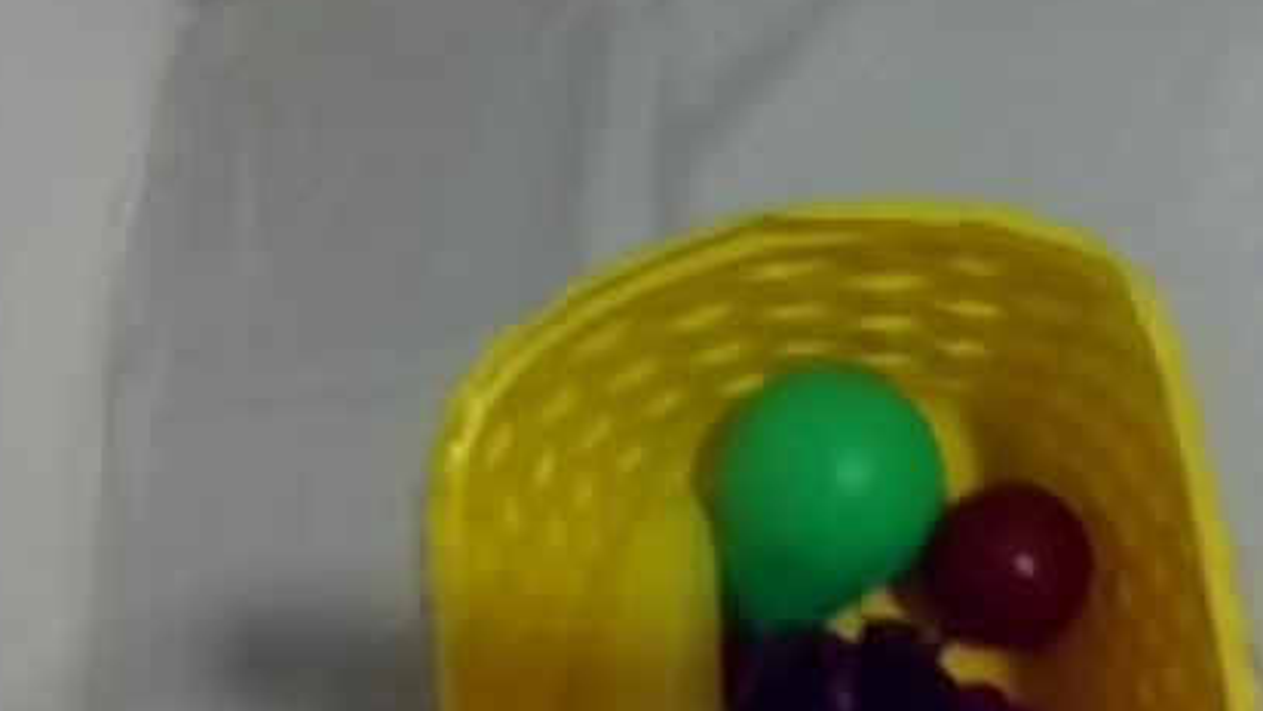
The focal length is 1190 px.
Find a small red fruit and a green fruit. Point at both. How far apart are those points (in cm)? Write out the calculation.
Small red fruit: pixel (1010, 550), depth ≈ 33.4 cm
Green fruit: pixel (829, 458), depth ≈ 33.4 cm
Difference in the image plane ≈ 5.9 cm
Depth difference = 33.4 - 33.4 = 0.0 cm
Total distance = sqrt(difference in the image plane^2 + depth difference^2) = sqrt(5.9^2 + 0.0^2) = 5.9 cm
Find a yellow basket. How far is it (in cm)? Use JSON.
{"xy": [951, 295], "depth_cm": 33.2}
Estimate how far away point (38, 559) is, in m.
0.384
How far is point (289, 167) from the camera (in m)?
0.479
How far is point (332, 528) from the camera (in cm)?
41.2
